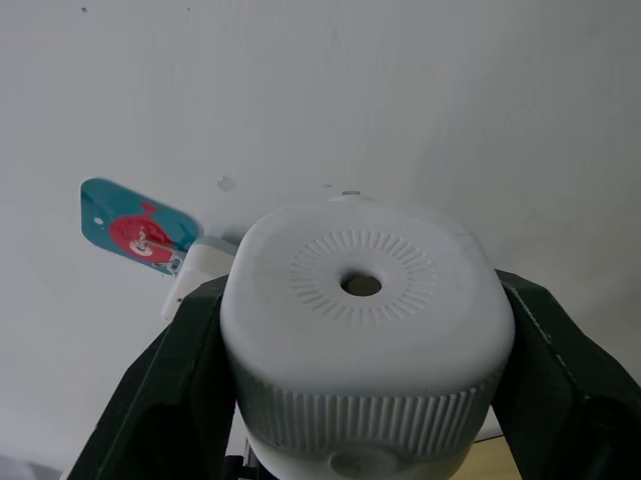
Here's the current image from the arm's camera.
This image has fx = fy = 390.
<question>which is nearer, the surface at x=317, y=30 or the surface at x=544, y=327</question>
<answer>the surface at x=544, y=327</answer>
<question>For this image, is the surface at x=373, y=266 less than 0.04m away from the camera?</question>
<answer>no</answer>
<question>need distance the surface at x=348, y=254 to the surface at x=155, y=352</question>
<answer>0.040m</answer>
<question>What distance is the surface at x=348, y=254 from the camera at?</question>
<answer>0.082m</answer>
